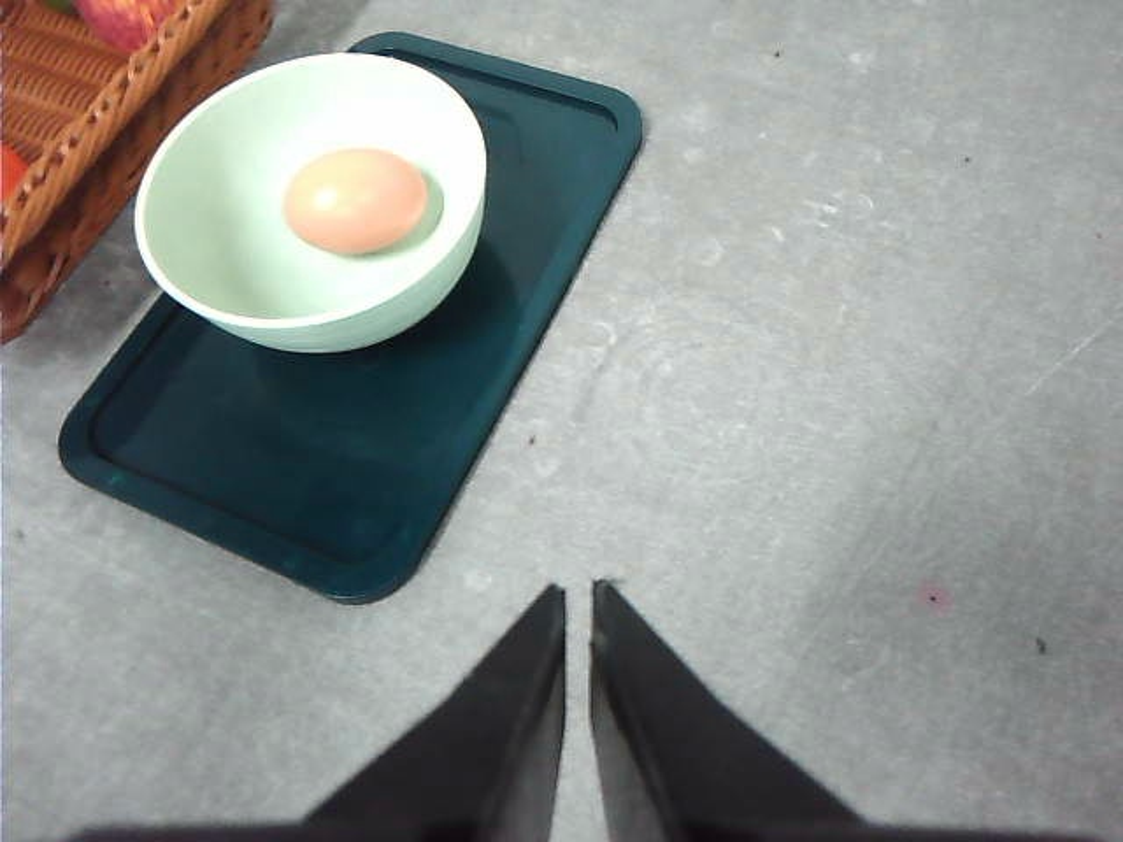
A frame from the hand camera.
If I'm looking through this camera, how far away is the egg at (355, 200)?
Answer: I'd say 32.7cm.
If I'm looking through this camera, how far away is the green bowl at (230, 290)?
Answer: I'd say 31.8cm.
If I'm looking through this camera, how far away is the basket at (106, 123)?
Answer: I'd say 31.5cm.
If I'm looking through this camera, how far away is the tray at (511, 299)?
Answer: I'd say 34.4cm.
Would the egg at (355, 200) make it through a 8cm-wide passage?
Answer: yes
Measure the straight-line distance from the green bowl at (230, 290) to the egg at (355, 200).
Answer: I get 6.1cm.
